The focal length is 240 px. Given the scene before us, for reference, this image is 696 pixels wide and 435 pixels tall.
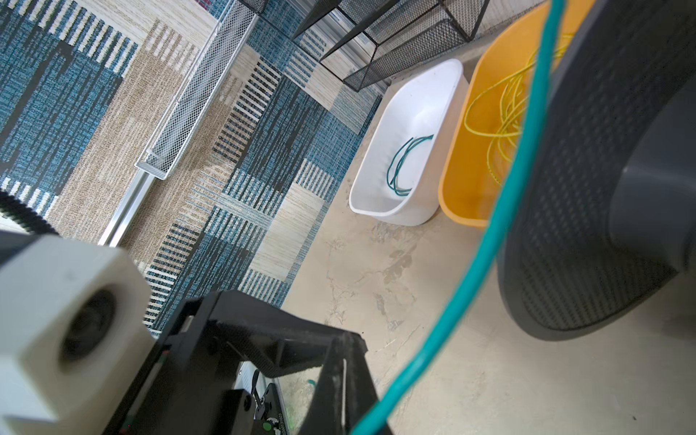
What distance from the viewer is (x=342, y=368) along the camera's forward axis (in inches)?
2.99

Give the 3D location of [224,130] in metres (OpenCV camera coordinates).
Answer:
(-0.290, -0.190, 0.590)

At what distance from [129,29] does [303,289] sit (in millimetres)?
619

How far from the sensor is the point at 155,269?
0.58m

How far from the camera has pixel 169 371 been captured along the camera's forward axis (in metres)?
0.11

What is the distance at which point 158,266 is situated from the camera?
58.3 centimetres

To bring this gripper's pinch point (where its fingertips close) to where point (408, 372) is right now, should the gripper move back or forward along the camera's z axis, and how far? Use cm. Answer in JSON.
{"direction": "back", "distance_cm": 2.5}

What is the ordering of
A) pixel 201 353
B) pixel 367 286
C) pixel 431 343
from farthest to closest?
pixel 367 286
pixel 201 353
pixel 431 343

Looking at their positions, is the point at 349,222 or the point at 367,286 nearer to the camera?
the point at 367,286

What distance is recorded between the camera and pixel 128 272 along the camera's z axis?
0.07 meters

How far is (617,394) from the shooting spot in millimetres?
162

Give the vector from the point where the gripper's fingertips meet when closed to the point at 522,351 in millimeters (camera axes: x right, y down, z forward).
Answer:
(154, 60, 116)

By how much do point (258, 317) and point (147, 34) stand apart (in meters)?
0.65

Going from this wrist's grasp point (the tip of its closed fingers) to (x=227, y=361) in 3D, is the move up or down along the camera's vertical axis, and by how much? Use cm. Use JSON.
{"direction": "down", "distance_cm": 2.8}

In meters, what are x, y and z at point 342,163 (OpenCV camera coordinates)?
(-0.005, -0.144, 0.734)

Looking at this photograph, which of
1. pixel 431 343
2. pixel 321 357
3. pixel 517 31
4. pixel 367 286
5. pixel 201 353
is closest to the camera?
pixel 431 343

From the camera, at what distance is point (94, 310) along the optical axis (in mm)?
67

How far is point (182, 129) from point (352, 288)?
47.1 cm

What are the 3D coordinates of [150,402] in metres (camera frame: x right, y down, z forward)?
(-0.080, 0.072, 0.100)

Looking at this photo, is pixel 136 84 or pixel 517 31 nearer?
pixel 517 31

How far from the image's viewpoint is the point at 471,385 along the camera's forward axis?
0.23 metres

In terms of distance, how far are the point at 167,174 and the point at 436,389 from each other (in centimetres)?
54.4

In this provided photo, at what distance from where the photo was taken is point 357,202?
43.9cm

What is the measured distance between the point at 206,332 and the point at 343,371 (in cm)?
8.6

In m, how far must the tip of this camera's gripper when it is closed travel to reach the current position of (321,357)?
0.05

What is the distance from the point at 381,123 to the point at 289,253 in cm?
43.0

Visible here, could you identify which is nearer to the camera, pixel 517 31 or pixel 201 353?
pixel 201 353
